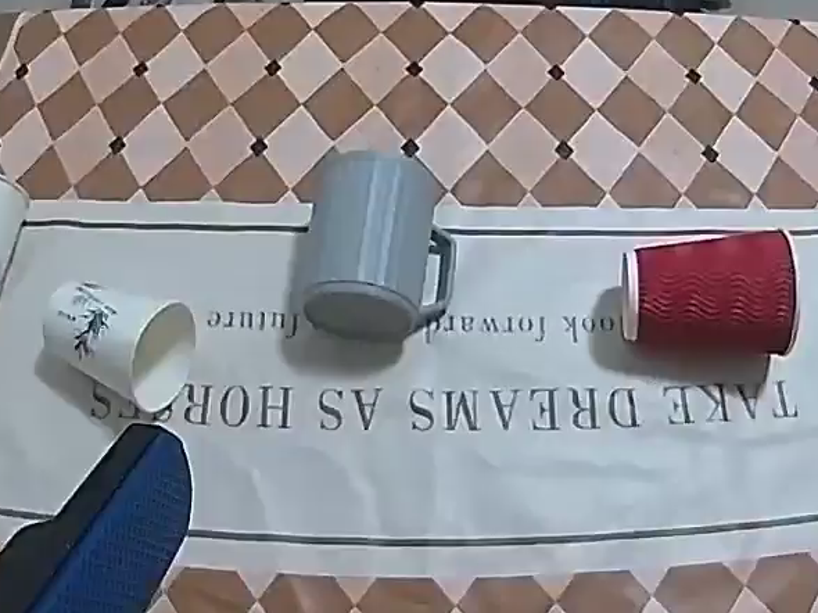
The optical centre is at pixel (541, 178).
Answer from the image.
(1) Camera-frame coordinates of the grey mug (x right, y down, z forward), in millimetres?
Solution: (-93, 33, 476)
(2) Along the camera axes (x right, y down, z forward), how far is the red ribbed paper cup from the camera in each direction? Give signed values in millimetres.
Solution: (102, 63, 492)
